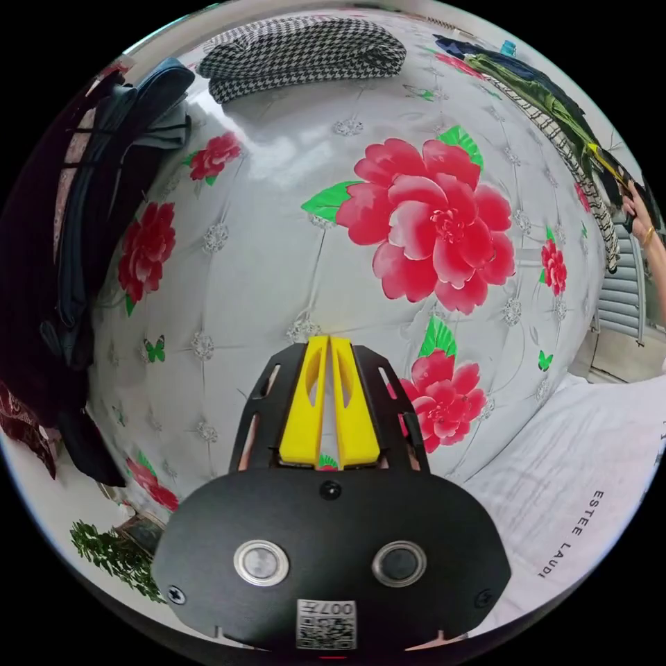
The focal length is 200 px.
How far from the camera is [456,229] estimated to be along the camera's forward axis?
0.156 m

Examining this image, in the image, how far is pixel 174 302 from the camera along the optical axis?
7.16 inches

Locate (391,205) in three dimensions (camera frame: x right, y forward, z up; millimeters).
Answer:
(54, 156, 128)

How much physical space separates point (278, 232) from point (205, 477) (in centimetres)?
37.4

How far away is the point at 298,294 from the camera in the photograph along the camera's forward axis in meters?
0.176

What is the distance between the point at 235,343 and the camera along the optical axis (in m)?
0.187

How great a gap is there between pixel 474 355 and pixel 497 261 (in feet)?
0.351

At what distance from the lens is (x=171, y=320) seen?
0.186 m

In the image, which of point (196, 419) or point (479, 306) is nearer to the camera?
point (479, 306)

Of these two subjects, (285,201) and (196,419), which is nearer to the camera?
(285,201)

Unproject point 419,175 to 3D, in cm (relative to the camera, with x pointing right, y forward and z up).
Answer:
(8.7, 14.7, 16.8)

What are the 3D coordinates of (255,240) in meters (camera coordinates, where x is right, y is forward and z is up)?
(-0.077, 0.168, 0.097)

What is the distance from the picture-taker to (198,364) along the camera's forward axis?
194 millimetres

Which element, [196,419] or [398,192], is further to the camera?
[196,419]

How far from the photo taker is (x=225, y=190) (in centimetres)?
15.7

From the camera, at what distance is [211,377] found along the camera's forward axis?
0.196 metres

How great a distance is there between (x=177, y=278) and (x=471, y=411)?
0.380 metres

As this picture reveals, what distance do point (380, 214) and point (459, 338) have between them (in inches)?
5.67

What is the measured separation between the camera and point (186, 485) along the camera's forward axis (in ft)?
0.795

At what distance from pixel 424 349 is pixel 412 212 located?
13.4cm

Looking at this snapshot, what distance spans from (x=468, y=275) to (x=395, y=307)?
87 mm
